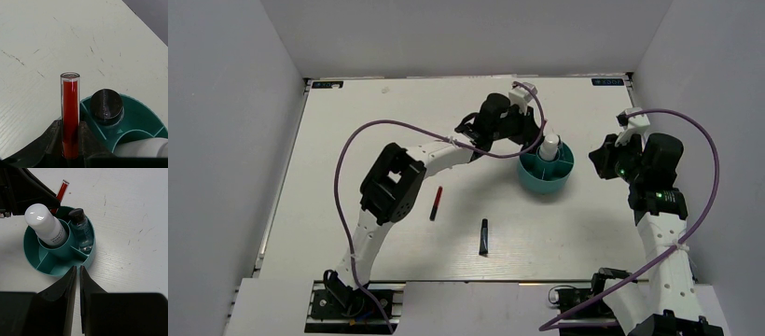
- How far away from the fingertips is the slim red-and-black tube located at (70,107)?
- 2.2 centimetres
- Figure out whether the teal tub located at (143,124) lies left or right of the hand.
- Right
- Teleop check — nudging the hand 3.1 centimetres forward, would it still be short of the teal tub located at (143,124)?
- Yes
